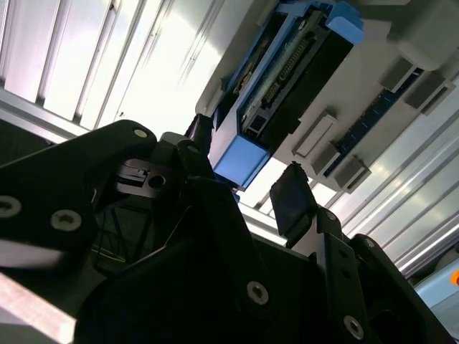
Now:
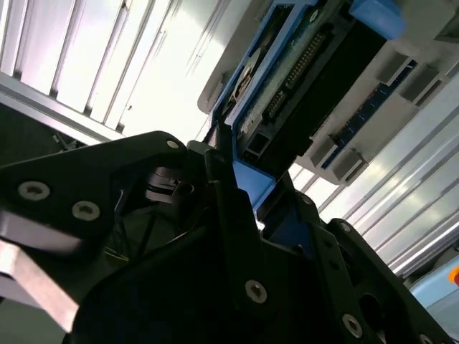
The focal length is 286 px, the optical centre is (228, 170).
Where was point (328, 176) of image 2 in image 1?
[330, 184]
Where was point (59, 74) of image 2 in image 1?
[45, 80]
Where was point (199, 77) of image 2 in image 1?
[193, 81]
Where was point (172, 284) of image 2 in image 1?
on the gripper
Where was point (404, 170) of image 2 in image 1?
[405, 172]
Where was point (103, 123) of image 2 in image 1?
hidden
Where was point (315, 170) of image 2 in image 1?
[316, 177]
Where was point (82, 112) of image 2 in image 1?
[71, 120]
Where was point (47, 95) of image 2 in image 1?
[33, 103]
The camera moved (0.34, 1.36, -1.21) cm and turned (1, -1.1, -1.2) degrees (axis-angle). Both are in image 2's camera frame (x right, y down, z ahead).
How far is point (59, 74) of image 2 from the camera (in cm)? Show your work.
Same point in image 1: (45, 80)
Lens distortion: small
With the camera's turn undone = (45, 80) rotated by (-1, 1.1, 1.2) degrees = (55, 83)
Parallax in y = 83 - 74 = 9 px, too small to triangulate
Depth by eye ≈ 31.0 cm
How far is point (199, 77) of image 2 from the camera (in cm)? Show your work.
Same point in image 1: (193, 81)
Lens distortion: small
With the camera's turn undone = (193, 81) rotated by (-1, 1.1, 1.2) degrees = (201, 86)
Parallax in y = 86 - 77 = 9 px, too small to triangulate
Depth by eye ≈ 30.7 cm
